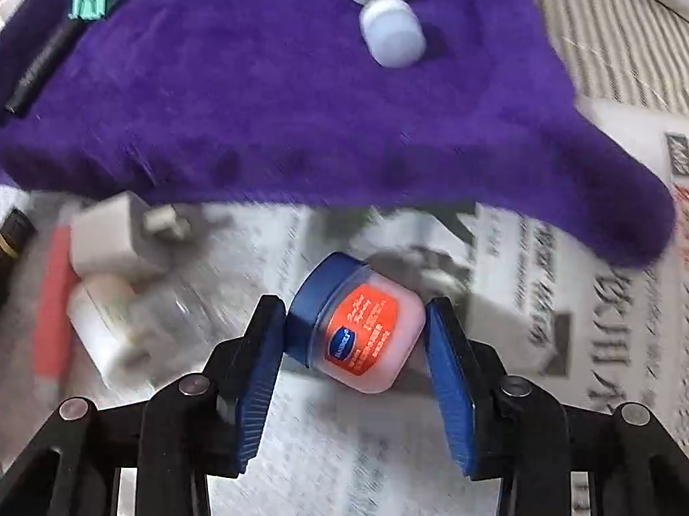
Operator: To grasp the small pink jar seen at [352, 325], what opening width is needed?
a. 2.1in
b. 1.4in
c. 3.3in
Robot: b
Operator: Estimate the camera's range to the small pink jar seen at [352, 325].
a. 2.1in
b. 1.0in
c. 4.1in
d. 8.2in
Robot: c
